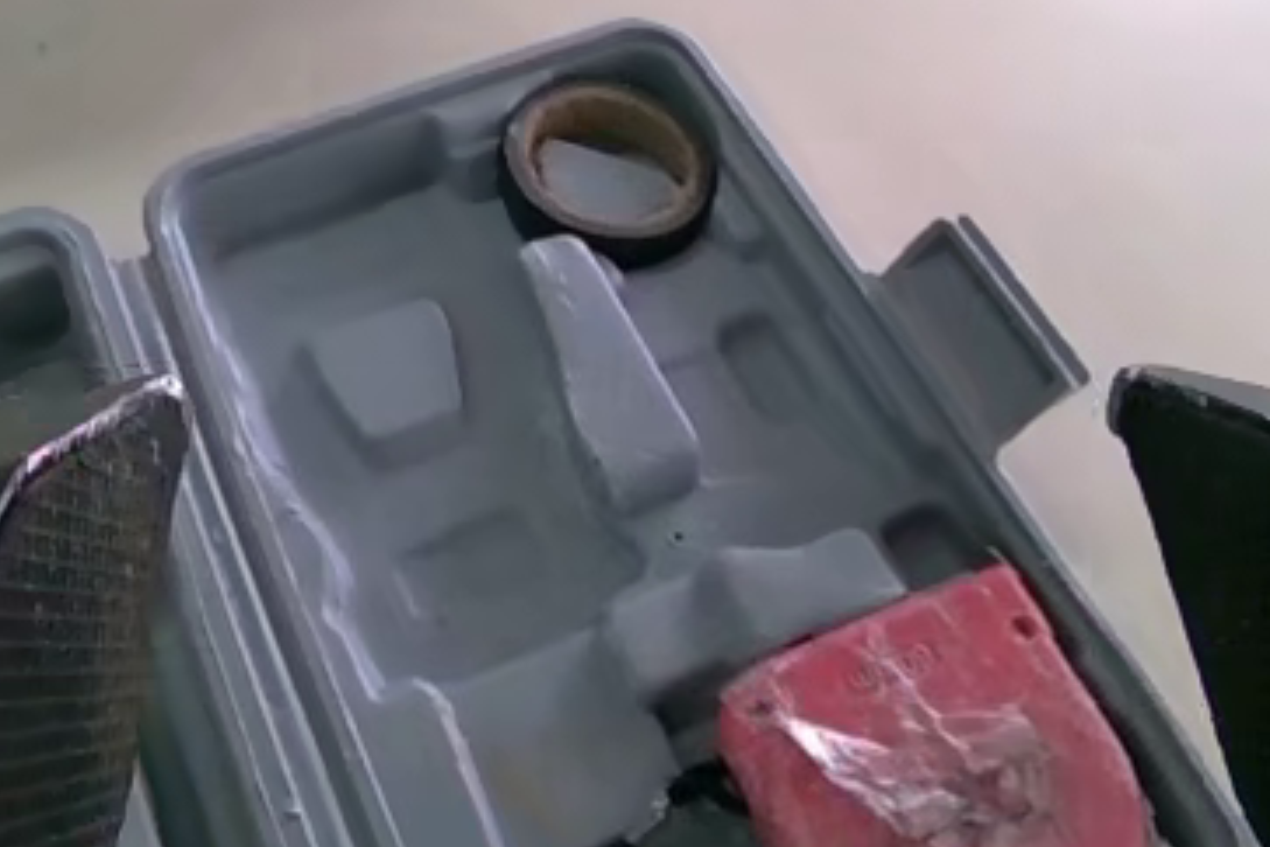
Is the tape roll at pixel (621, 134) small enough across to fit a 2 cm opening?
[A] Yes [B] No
[B] No
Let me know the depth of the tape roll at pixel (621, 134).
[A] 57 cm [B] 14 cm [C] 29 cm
[C] 29 cm
